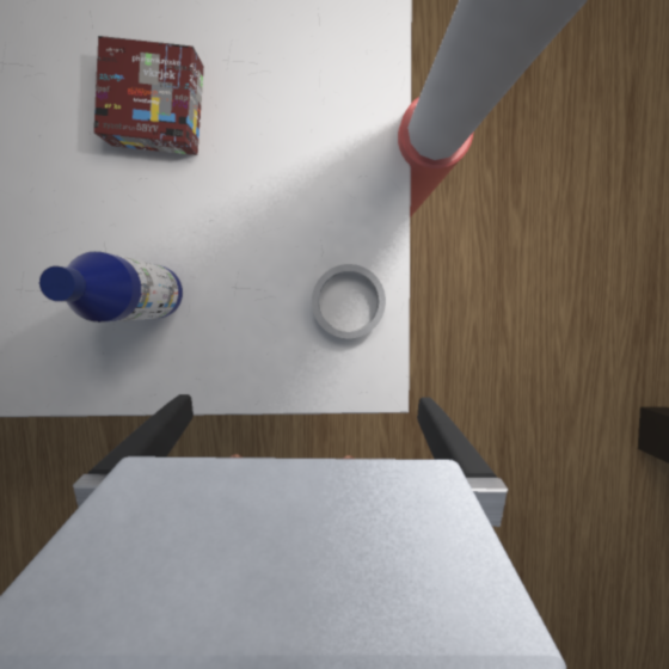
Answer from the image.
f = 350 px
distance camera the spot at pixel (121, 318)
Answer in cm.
Roughly 36.3 cm from the viewpoint.
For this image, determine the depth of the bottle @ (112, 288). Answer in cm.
It's roughly 33.4 cm from the lens.
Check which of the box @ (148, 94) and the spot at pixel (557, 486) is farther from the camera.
The spot at pixel (557, 486) sits farther back.
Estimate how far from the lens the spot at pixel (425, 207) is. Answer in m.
1.171 m.
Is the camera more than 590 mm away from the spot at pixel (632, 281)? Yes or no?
yes
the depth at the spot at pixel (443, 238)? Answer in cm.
About 117.9 cm.
